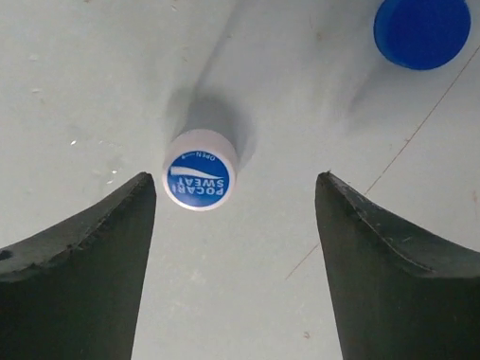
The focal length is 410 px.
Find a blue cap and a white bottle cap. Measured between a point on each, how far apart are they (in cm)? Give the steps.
Blue cap: at (420, 28), depth ≈ 14.0 cm
White bottle cap: at (201, 163), depth ≈ 15.7 cm
Offset in the image plane ≈ 9.1 cm
Depth offset = 15.7 − 14.0 = 1.7 cm
Straight-line distance = √(offset in the image plane² + depth offset²) = √(9.1² + 1.7²) = 9.3 cm
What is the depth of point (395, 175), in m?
0.171
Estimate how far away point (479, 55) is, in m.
0.152
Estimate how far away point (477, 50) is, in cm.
15.2
